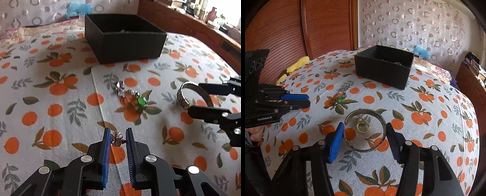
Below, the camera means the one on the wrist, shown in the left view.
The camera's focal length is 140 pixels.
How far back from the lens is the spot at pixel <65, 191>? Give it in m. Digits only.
0.050
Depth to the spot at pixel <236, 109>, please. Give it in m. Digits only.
0.202
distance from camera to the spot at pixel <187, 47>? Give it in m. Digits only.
0.347
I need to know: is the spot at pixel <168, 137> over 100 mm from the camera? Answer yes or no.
yes
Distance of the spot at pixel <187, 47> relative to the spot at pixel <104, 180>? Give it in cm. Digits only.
39.4
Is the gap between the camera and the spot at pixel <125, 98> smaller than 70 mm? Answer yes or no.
no
